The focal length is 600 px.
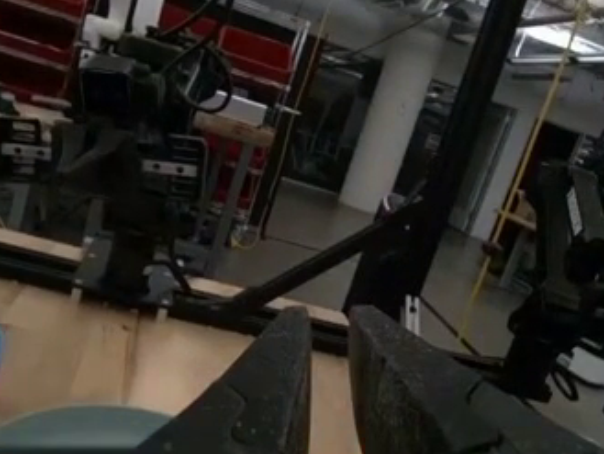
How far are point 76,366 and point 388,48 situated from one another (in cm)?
548.0

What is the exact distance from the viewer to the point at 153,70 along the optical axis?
0.555m

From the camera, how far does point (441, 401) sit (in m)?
0.069

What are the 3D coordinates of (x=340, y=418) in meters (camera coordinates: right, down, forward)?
(0.042, 0.211, 0.657)

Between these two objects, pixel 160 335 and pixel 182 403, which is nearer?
pixel 182 403

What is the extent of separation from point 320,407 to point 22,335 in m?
0.327

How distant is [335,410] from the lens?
0.673 meters

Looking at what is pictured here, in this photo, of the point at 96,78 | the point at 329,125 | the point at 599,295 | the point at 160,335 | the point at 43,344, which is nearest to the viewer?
the point at 96,78

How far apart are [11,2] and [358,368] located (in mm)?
4360

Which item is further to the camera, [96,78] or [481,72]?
[481,72]

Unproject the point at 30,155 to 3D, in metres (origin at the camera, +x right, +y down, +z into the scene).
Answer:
(-0.240, -0.063, 0.517)

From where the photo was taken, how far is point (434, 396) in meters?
0.070

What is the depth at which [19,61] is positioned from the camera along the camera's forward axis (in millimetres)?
3455

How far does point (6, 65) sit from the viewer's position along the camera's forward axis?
3.454 metres

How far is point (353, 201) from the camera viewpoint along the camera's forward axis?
19.308 feet

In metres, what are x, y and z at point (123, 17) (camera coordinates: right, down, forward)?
(-0.790, -0.927, 2.609)

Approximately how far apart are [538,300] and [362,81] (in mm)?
4977

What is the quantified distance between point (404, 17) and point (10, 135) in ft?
18.097

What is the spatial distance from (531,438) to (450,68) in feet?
19.600

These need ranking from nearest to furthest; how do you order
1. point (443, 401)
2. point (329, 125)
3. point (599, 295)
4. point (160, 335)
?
point (443, 401) → point (160, 335) → point (599, 295) → point (329, 125)

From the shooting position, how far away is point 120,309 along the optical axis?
743 mm

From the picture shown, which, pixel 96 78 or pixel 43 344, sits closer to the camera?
pixel 96 78

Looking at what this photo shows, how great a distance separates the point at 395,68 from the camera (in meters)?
5.674
